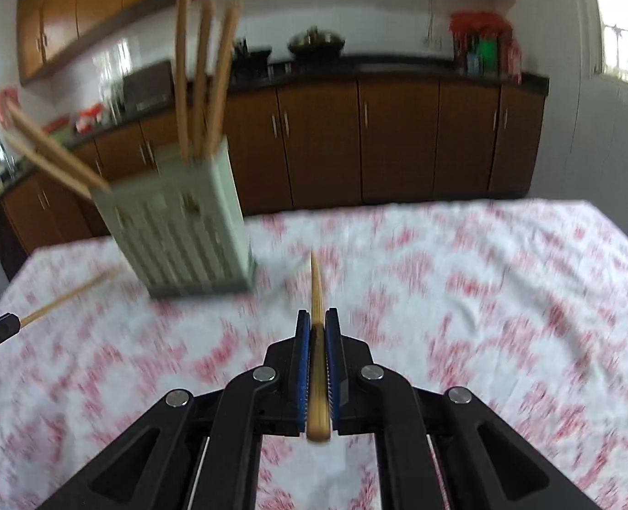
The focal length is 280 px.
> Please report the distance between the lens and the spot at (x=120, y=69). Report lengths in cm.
Depth: 137.9 cm.
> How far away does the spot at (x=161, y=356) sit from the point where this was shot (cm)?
Looks like 22.5 cm.
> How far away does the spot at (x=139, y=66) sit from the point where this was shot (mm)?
Close to 1395 mm.
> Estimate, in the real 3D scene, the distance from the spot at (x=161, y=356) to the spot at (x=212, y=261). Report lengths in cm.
Roughly 10.5 cm in a straight line.
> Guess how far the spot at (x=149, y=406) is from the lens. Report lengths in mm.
I'd estimate 183 mm.
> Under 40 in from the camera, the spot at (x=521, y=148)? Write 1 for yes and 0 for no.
0
